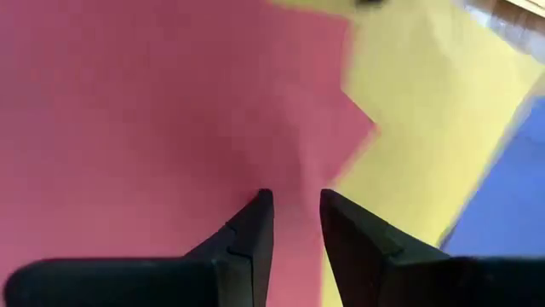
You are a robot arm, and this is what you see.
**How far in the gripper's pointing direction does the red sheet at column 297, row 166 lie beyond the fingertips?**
0.4 inches

